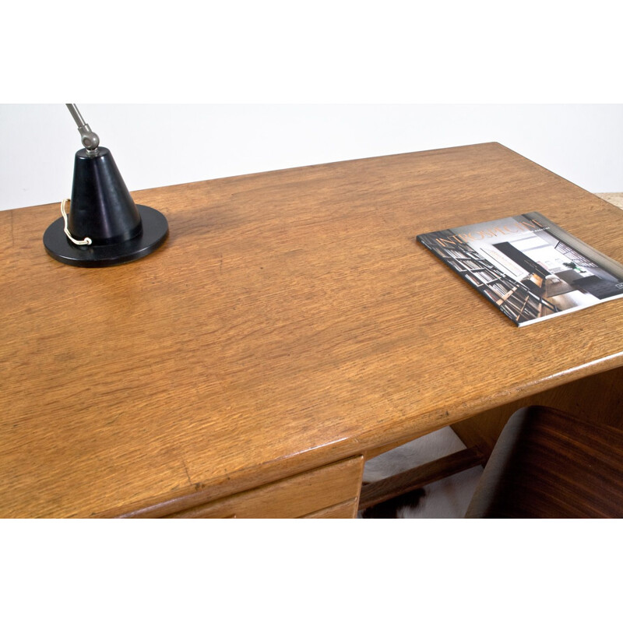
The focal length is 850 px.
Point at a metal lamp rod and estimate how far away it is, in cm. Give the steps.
Location: (85, 131)
Opposite edges: (70, 103), (96, 154)
Size in the image = sqrt((96 - 70)^2 + (154 - 103)^2) = 57 px
Real size: about 8.5 cm
Depth = focal length * real size / size in the image = 850 * 8.5 / 57 = 126.8 cm
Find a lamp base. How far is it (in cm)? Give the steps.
Location: (107, 251)
Opposite edges: (48, 253), (167, 234)
Size in the image = sqrt((167 - 48)^2 + (253 - 234)^2) = 121 px
Real size: about 18.8 cm
Depth = focal length * real size / size in the image = 850 * 18.8 / 121 = 132.1 cm
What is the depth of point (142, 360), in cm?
113.2
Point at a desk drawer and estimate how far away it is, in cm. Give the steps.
Location: (290, 495)
Opposite edges: (169, 515), (360, 478)
Size in the image = sqrt((360 - 169)^2 + (515 - 478)^2) = 195 px
Real size: about 25.4 cm
Depth = focal length * real size / size in the image = 850 * 25.4 / 195 = 110.7 cm
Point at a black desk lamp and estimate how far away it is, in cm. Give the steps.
Location: (101, 212)
Opposite edges: (73, 103), (114, 264)
Size in the image = sqrt((114 - 73)^2 + (264 - 103)^2) = 166 px
Real size: about 25.6 cm
Depth = focal length * real size / size in the image = 850 * 25.6 / 166 = 131.1 cm
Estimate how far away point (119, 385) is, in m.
1.10
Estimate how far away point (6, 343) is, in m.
1.16
